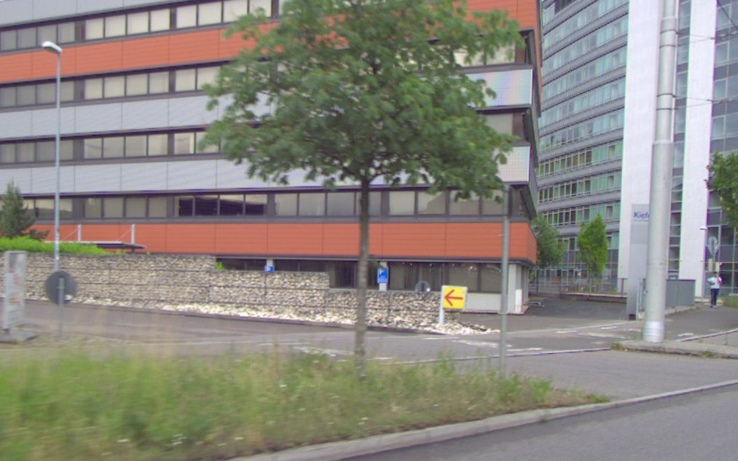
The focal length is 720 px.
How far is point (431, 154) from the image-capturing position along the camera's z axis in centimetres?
859

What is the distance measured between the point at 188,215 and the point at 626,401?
3866 centimetres

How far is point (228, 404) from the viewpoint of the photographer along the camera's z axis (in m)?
6.73

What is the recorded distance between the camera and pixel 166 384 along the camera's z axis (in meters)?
7.45

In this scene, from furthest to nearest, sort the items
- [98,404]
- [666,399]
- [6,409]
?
[666,399], [98,404], [6,409]

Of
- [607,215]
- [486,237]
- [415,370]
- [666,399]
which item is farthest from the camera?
[607,215]

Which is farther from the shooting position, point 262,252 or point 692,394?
point 262,252

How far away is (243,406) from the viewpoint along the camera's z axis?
278 inches

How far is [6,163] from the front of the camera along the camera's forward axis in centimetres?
4970

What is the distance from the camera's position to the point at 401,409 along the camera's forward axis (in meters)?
8.05

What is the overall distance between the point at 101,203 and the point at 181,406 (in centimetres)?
4457

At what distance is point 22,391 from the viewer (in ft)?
18.6

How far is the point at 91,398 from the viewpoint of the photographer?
5820 mm

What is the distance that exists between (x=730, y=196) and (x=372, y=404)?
33.2 meters

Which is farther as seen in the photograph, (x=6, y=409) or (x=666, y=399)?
(x=666, y=399)

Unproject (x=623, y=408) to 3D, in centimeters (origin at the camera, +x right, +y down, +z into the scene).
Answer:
(345, 238, 1054)

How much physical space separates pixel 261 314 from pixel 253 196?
30.0 m

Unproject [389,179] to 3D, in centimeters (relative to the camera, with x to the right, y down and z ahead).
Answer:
(26, -72, 1105)

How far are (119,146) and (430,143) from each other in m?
48.5

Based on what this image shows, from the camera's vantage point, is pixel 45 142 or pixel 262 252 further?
pixel 45 142

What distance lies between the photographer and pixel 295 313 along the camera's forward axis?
21357 mm

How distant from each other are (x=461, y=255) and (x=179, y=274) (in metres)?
21.2

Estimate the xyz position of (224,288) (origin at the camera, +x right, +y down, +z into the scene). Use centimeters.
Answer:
(-478, 183, 2337)
